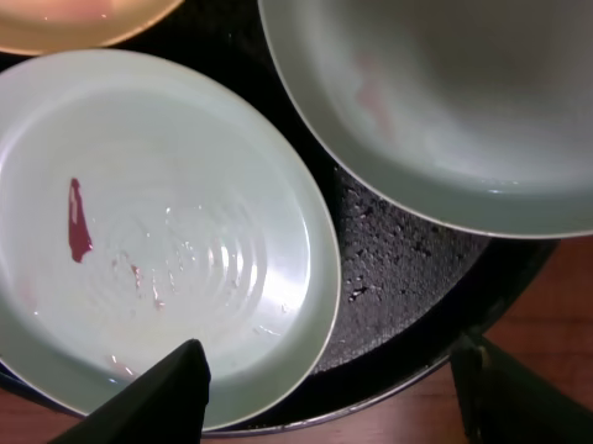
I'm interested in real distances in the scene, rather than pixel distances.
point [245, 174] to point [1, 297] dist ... 6in.
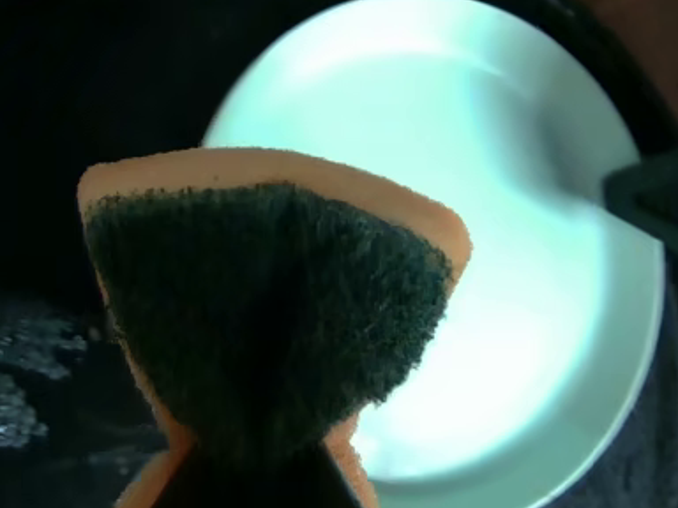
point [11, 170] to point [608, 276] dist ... 9in.
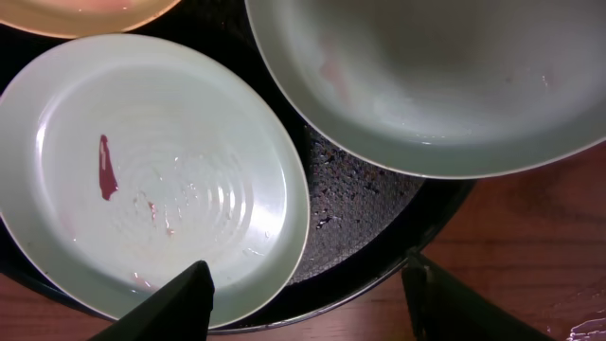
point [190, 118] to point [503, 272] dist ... 9in.
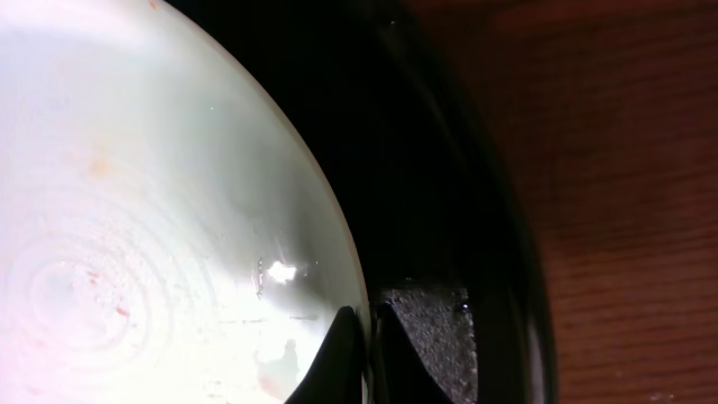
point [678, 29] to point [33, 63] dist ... 7in.
